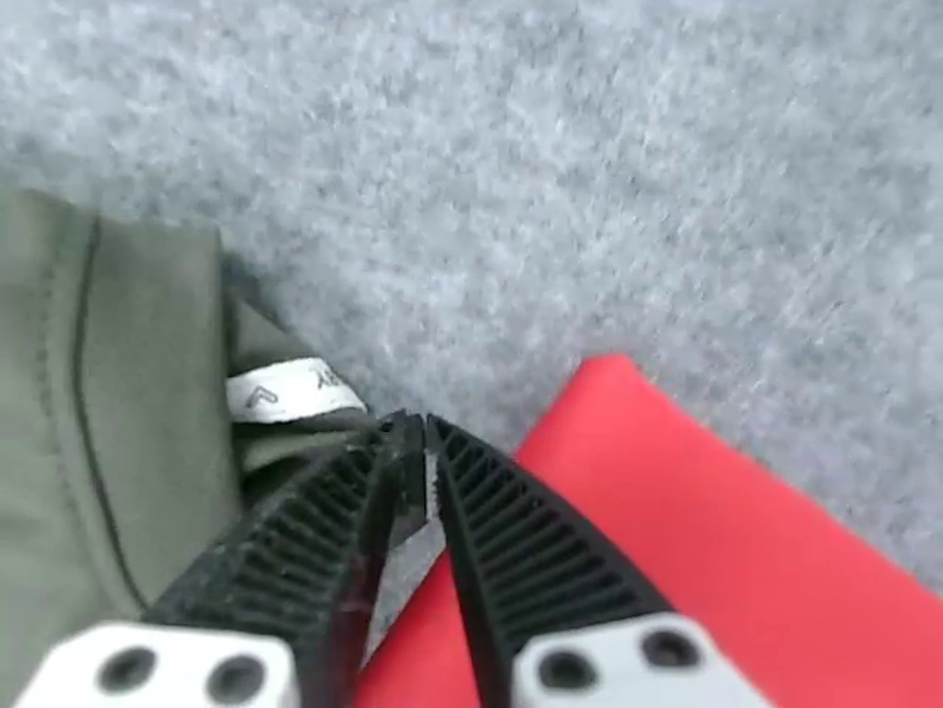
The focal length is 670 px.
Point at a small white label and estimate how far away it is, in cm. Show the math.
Pixel: (296, 390)
Edges: (227, 399), (344, 383)
Span in pixels = √((344 − 227)² + (399 − 383)²) = 118 px
Real span ≈ 2.1 cm
Distance from the camera = focal length × real span / span in pixels = 670 × 2.1 / 118 = 11.9 cm
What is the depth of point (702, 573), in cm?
12.6
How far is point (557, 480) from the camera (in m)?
0.121
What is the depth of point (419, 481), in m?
0.124
